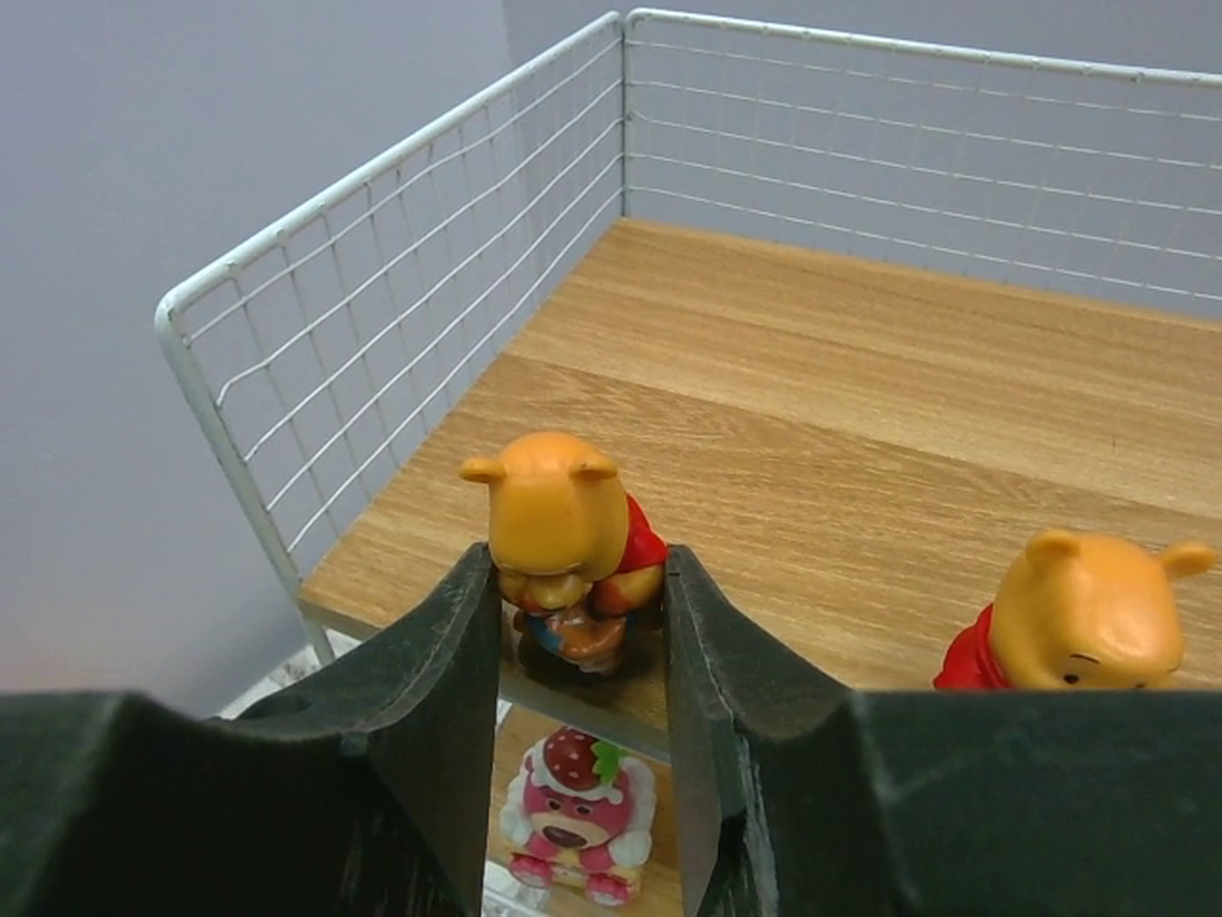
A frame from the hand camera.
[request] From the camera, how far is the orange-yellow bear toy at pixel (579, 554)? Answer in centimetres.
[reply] Roughly 11.8 centimetres from the viewpoint.
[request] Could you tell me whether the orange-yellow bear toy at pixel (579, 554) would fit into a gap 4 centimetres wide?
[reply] Yes.
